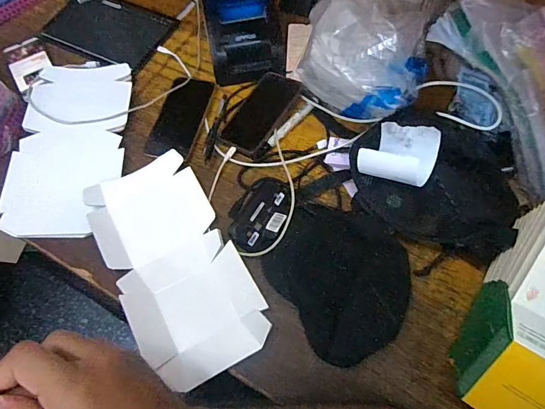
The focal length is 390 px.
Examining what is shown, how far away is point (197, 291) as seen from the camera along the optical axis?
21.37 inches

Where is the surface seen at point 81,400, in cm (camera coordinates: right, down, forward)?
(-12.2, 12.6, 24.1)

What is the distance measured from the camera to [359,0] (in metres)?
0.493

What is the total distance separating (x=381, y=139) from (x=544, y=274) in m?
0.263

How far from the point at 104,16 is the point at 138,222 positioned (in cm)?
49.6

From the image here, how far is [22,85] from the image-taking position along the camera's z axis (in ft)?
2.280

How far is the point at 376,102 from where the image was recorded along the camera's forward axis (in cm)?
51.0

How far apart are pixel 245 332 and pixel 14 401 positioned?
297mm

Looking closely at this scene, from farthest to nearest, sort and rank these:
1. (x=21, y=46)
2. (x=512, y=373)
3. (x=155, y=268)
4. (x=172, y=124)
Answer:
(x=21, y=46)
(x=172, y=124)
(x=155, y=268)
(x=512, y=373)

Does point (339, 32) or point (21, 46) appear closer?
point (339, 32)

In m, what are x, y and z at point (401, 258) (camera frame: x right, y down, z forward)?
(0.167, 0.071, 0.523)

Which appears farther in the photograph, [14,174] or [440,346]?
[14,174]

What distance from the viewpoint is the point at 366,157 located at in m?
0.533

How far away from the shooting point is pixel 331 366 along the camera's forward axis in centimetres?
49.3

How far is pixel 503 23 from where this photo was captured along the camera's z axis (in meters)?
0.507

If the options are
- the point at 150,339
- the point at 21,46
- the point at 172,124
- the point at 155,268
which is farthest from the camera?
the point at 21,46

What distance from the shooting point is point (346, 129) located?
0.663 metres

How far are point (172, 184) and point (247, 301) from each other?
0.213 meters

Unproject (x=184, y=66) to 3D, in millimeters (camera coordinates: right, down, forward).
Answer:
(-165, -257, 714)

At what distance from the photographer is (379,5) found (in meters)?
0.489

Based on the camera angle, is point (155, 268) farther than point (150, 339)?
Yes

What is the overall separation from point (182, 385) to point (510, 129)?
533 mm

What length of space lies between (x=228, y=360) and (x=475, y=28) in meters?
0.529
